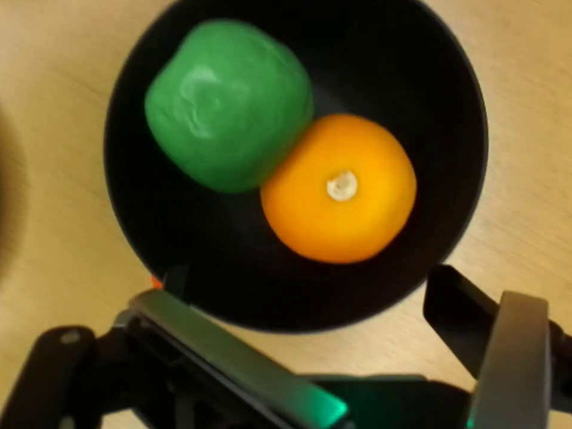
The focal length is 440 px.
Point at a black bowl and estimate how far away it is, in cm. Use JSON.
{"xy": [201, 239], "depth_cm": 25.9}
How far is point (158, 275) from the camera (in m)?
0.214
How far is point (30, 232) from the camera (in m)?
0.296
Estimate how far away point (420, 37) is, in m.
0.203
